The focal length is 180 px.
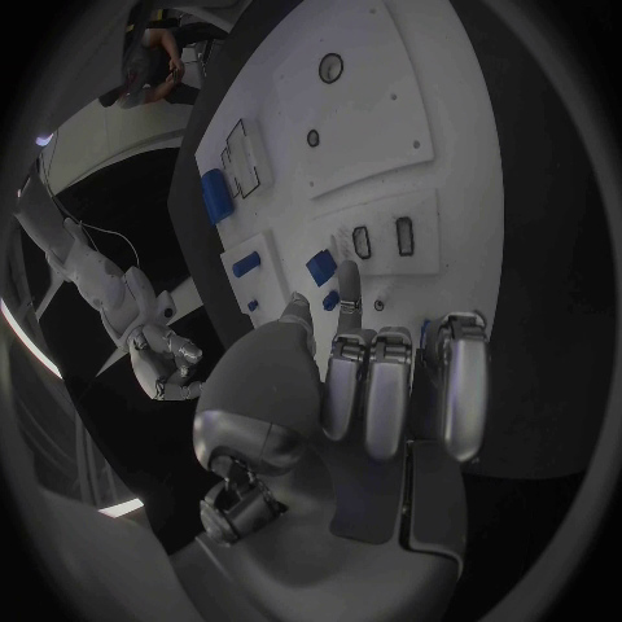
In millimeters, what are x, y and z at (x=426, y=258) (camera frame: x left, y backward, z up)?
(-85, -116, 33)

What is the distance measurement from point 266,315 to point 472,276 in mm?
273

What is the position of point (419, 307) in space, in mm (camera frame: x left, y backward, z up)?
(-95, -145, 3)

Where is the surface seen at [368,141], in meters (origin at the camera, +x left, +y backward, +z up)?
(-0.039, -0.102, 0.098)

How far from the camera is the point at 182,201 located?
36.1 centimetres

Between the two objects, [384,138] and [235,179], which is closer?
[384,138]

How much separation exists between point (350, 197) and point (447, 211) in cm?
7.9

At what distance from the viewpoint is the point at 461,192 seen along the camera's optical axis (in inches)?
3.38

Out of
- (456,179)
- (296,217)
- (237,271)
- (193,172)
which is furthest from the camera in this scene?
(193,172)

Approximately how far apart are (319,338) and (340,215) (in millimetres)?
147

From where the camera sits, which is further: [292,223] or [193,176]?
[193,176]

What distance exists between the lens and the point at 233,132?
150 mm

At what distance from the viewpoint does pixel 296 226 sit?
18.8 centimetres

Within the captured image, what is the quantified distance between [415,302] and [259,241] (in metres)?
0.188

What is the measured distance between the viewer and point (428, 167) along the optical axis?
93 mm

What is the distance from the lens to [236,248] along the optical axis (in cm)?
25.5

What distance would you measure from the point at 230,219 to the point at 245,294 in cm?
10.7

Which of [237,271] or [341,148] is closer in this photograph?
[341,148]

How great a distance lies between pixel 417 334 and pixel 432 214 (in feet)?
0.304

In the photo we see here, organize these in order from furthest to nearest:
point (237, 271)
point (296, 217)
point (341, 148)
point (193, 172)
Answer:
1. point (193, 172)
2. point (237, 271)
3. point (296, 217)
4. point (341, 148)

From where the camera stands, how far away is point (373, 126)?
0.310ft

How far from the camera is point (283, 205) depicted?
7.28 inches

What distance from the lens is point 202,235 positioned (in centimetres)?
35.4
